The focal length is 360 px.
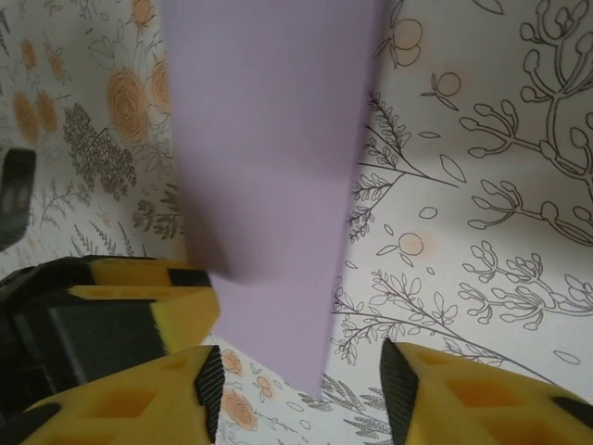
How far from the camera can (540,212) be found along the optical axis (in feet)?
0.34

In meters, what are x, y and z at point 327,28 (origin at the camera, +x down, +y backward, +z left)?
(-0.067, -0.125, -0.010)

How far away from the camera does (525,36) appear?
0.312ft

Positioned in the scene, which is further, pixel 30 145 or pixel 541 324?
pixel 30 145

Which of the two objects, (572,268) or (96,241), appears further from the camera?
(96,241)

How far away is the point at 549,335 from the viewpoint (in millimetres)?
114

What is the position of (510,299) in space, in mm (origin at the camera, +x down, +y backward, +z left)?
(25, -117, -69)

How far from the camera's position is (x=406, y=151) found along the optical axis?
4.82 inches

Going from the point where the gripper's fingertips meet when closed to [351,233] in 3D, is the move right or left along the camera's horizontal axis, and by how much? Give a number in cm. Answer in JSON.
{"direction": "right", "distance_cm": 2.0}

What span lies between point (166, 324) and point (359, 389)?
3.63 inches

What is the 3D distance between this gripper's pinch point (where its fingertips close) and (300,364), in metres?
0.10

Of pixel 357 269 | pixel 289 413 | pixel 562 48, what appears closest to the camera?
pixel 562 48

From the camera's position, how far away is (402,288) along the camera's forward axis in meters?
0.14

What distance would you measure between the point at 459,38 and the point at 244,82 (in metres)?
0.09

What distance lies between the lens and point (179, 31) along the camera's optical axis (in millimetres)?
165

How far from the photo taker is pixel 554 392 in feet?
0.21

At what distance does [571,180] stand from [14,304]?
0.20m

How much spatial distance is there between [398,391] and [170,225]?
16.8 centimetres

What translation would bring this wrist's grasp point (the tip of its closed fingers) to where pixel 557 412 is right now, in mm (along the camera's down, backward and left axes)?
(-5, 35, -41)

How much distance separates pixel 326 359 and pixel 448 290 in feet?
0.24

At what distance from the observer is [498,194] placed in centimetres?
11.0

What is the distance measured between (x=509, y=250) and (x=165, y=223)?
7.11 inches

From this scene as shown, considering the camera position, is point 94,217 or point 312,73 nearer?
point 312,73

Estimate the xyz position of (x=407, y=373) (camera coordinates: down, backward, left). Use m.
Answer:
(0.033, -0.078, -0.023)

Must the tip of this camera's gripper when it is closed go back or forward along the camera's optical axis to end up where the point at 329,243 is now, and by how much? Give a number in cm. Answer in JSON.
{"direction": "forward", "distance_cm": 5.9}

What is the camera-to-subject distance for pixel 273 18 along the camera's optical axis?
135mm

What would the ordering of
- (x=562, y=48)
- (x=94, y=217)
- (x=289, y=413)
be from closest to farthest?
(x=562, y=48), (x=289, y=413), (x=94, y=217)
